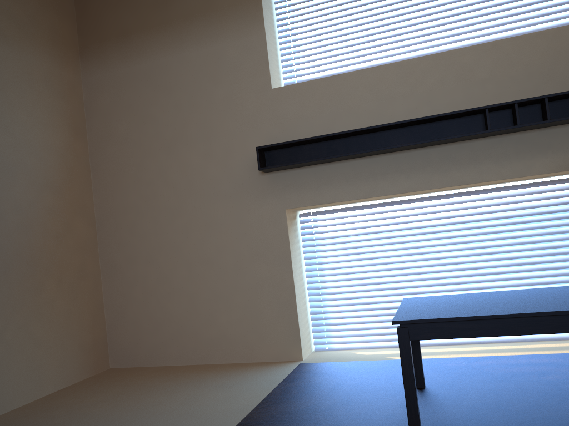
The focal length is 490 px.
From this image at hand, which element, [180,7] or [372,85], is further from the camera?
[180,7]

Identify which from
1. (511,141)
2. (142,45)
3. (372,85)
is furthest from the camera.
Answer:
(142,45)

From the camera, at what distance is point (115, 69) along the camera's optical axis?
16.8ft

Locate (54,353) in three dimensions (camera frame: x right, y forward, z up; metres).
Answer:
(-2.07, 4.44, -1.15)

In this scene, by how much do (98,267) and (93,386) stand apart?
1249 millimetres

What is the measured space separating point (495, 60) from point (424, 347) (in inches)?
99.9

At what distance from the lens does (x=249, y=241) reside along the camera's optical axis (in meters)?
4.67

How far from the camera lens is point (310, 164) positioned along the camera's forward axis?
4.42 metres

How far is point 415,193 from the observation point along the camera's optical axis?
4.39 m

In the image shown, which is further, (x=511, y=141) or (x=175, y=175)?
(x=175, y=175)

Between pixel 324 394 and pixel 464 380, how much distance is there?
974 millimetres

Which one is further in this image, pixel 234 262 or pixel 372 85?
pixel 234 262

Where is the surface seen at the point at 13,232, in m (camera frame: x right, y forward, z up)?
(-2.29, 4.16, -0.05)

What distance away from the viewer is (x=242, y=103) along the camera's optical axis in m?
4.69

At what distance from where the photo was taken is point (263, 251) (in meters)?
4.62

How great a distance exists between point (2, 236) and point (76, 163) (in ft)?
3.97

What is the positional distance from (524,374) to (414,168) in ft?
5.94

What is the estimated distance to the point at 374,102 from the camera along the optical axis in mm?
4317

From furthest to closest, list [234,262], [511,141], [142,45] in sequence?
[142,45], [234,262], [511,141]

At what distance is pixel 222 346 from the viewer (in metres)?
4.75

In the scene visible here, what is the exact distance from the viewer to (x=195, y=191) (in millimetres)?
4837

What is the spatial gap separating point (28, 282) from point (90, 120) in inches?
73.7

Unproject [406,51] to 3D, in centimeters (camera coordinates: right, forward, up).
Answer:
(113, 458, 163)
